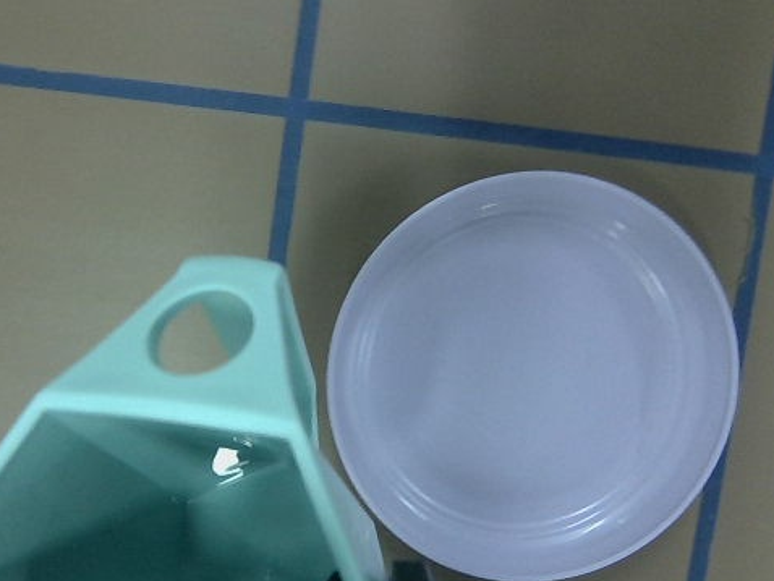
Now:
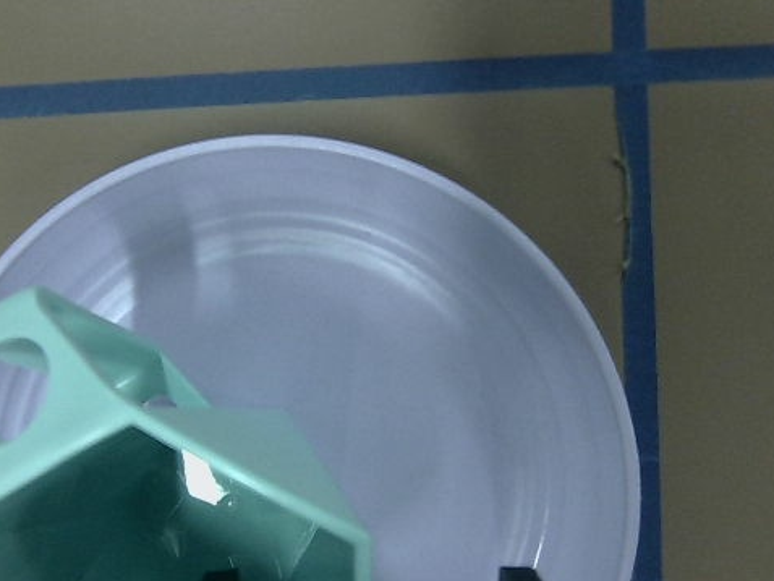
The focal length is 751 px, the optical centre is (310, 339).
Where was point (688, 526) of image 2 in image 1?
[749, 436]
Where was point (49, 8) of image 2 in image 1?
[437, 71]
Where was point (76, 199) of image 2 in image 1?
[457, 192]
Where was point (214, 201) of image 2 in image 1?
[526, 205]
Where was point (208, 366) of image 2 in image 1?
[494, 300]
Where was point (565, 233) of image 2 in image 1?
[712, 256]
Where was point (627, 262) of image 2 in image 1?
[743, 279]
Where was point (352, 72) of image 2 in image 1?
[608, 141]
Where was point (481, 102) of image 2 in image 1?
[679, 172]
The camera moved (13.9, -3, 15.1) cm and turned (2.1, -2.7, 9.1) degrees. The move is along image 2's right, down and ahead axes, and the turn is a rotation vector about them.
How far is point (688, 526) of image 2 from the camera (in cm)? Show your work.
Same point in image 1: (749, 436)
Lens distortion: small
Corrected for the turn = (749, 436) rotated by (-2.1, 2.7, -9.1) degrees = (812, 391)
Parallax in y = 391 - 526 = -135 px
Pixels from centre = 391 - 339 = 52 px
Depth = (focal length * move down - pixels from centre * move ahead) / parallax = (751 * (-3) - 52 * 15.1) / (-135) = (-2253 - 785.2) / (-135) = -3038.2 / (-135) = 22.5 cm
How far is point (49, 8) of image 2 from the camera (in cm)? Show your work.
Same point in image 1: (437, 71)
Lens distortion: small
Corrected for the turn = (437, 71) rotated by (-2.1, 2.7, -9.1) degrees = (430, 80)
Parallax in x = 430 - 49 = 381 px
Pixels from centre = 430 - 310 = 120 px
Depth = (focal length * move right - pixels from centre * move ahead) / parallax = (751 * 13.9 - 120 * 15.1) / 381 = (10438.9 - 1812) / 381 = 8626.9 / 381 = 22.6 cm
